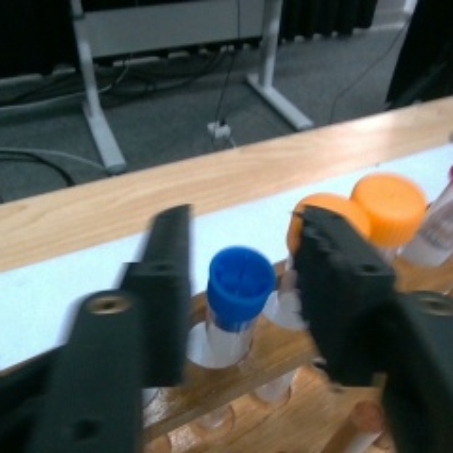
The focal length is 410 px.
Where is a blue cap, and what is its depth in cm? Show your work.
Position in the image: (242, 272)
Edge pixels: (241, 248), (241, 325)
Apparent size = 325 - 248 = 77 px
Real size ≈ 1.7 cm
Depth = focal length · real size / apparent size = 410 · 1.7 / 77 = 9.1 cm
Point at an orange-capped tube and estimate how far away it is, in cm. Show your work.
Position in the image: (389, 197)
Edge pixels: (360, 180), (414, 234)
Apparent size = √((414 - 360)² + (234 - 180)²) = 76 px
Real size ≈ 2.1 cm
Depth = focal length · real size / apparent size = 410 · 2.1 / 76 = 11.3 cm
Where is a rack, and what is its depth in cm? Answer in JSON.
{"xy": [291, 425], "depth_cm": 17.3}
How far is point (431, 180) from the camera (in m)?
0.33
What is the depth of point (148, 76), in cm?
187.8
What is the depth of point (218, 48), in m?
2.09
